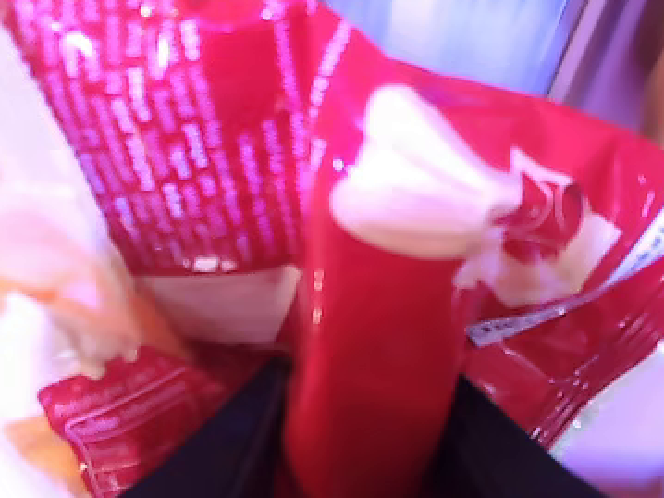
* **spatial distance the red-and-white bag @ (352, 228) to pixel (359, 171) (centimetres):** 0.7
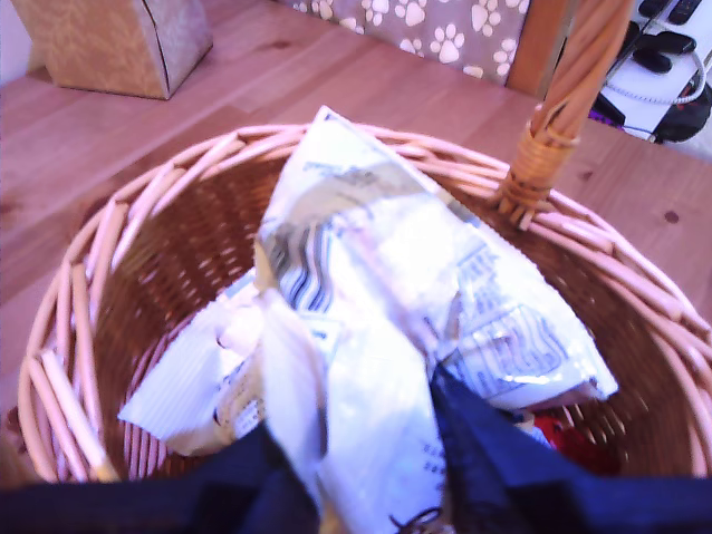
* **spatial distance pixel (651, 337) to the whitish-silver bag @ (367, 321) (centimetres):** 10.2
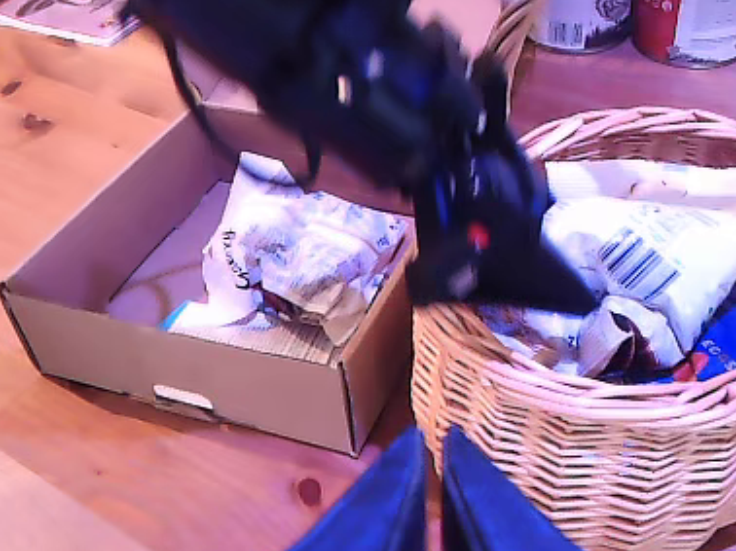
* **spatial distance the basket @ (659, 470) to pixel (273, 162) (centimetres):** 33.1
